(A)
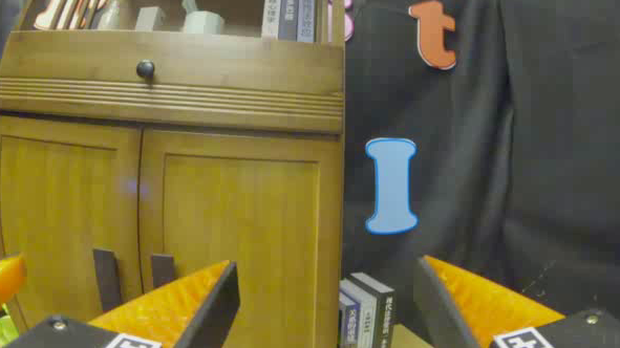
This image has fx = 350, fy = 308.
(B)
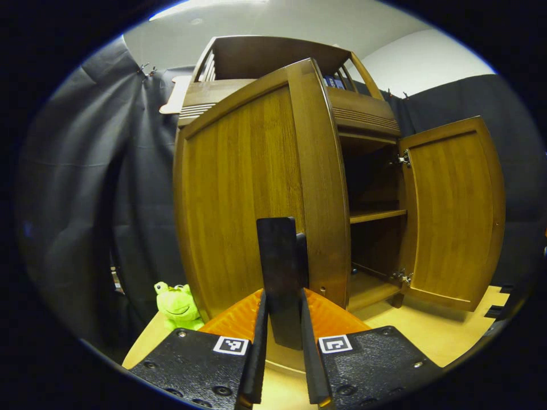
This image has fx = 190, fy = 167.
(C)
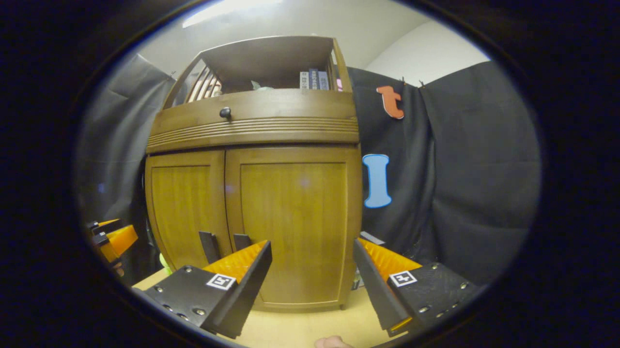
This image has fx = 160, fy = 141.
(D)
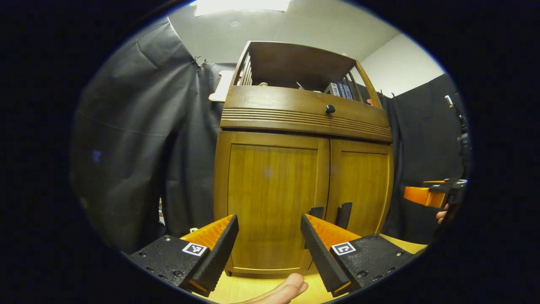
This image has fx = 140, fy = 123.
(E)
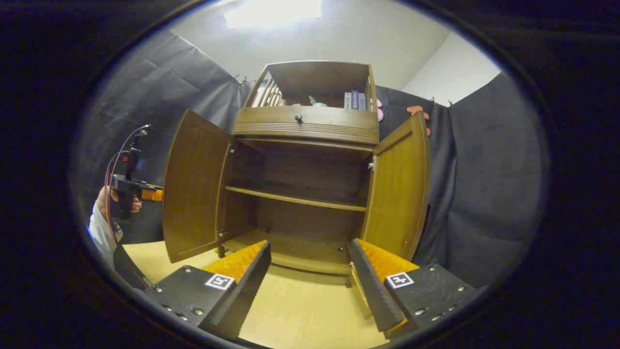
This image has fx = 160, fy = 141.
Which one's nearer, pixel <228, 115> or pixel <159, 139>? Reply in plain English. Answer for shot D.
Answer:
Between pixel <228, 115> and pixel <159, 139>, the lens is nearest to pixel <228, 115>.
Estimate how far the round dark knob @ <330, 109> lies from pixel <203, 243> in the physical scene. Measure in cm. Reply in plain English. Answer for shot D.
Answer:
The real-world distance between pixel <203, 243> and the round dark knob @ <330, 109> is approximately 37.7 centimetres.
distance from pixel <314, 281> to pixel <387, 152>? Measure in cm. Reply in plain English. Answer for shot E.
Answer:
Between pixel <314, 281> and pixel <387, 152>, the distance is 60.2 centimetres.
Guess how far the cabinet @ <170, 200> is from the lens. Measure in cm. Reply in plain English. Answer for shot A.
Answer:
From the lens, the cabinet @ <170, 200> is about 43.1 centimetres away.
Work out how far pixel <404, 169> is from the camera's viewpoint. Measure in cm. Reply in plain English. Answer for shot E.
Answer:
The scene depth at pixel <404, 169> is 26.7 centimetres.
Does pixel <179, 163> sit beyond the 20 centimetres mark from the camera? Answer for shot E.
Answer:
yes
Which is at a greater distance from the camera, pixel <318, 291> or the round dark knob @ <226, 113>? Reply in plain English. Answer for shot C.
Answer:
In terms of distance to the camera, between pixel <318, 291> and the round dark knob @ <226, 113> the larger belongs to pixel <318, 291>.
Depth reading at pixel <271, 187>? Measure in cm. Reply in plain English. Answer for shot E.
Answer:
From the look of it, pixel <271, 187> is 85.3 centimetres from the camera.
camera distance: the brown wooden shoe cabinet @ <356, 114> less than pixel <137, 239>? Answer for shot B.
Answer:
yes
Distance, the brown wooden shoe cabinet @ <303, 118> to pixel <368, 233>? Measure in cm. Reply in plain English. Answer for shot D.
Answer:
The estimated distance from pixel <368, 233> to the brown wooden shoe cabinet @ <303, 118> is 47.0 centimetres.
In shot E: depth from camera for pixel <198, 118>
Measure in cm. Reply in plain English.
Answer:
The scene depth at pixel <198, 118> is 35.4 centimetres.
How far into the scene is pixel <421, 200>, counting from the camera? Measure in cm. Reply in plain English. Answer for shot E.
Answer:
From the lens, pixel <421, 200> is about 18.8 centimetres away.
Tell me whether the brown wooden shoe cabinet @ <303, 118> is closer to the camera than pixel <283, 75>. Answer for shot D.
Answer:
yes
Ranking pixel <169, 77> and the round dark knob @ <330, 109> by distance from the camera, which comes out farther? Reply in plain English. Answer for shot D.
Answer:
Of pixel <169, 77> and the round dark knob @ <330, 109>, the one sitting further away is pixel <169, 77>.
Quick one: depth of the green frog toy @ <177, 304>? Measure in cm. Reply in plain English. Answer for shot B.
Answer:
The range from the camera to the green frog toy @ <177, 304> is 33.8 centimetres.
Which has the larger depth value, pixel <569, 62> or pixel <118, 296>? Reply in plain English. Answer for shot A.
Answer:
Of pixel <569, 62> and pixel <118, 296>, the one with the larger depth is pixel <569, 62>.
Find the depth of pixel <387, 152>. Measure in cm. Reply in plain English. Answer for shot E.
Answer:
Pixel <387, 152> lies at roughly 36.6 centimetres from the camera.
